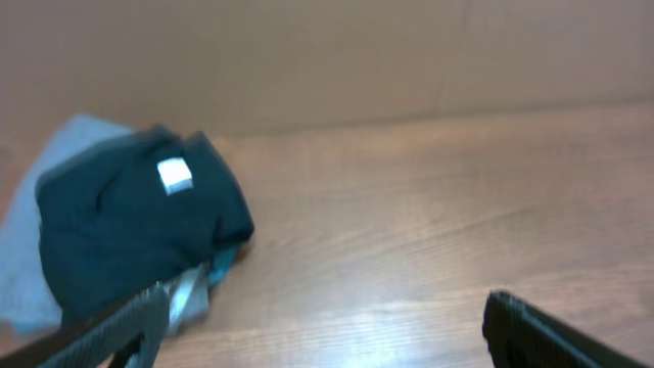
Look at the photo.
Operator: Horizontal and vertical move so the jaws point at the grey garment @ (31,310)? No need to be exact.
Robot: 304 mm to the left, 192 mm down
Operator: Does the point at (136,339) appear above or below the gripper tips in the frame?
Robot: below
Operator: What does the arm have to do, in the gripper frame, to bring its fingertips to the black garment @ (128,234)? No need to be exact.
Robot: 217 mm to the left, 134 mm down, 226 mm forward
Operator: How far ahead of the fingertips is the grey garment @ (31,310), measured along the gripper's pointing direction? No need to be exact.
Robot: 174 mm
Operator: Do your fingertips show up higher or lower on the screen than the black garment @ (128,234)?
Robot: lower
